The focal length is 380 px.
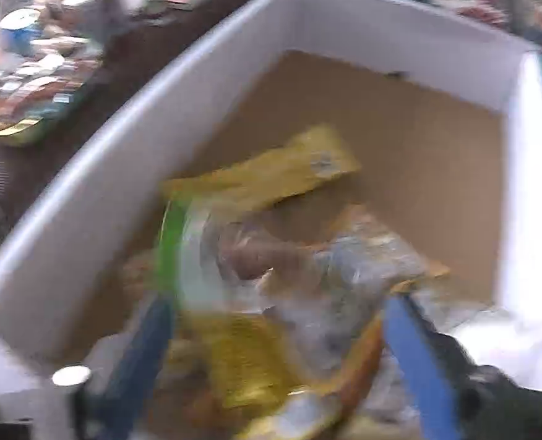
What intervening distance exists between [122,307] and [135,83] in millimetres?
354

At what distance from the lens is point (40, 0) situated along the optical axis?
51.2cm

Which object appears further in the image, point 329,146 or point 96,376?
point 329,146

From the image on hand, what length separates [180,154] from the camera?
31.2 cm

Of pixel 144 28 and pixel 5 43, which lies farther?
pixel 144 28

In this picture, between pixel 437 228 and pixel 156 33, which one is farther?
pixel 156 33

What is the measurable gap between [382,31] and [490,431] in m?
0.39

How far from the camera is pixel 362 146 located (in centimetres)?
34.3

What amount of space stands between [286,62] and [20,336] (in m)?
0.38

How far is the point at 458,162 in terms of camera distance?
1.084 ft

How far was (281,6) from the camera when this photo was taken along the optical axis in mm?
358

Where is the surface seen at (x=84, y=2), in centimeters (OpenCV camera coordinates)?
(-30.8, -34.7, 48.9)

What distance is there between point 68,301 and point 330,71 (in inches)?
13.89

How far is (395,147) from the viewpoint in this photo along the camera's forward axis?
0.34 metres

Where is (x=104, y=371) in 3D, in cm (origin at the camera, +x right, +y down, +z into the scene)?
(-3.7, 3.4, 7.3)

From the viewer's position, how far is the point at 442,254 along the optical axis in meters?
0.28

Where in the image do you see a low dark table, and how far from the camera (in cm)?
(127, 75), 50.1 cm

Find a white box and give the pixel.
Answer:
[396,23]

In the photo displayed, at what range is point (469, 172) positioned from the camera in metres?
0.32
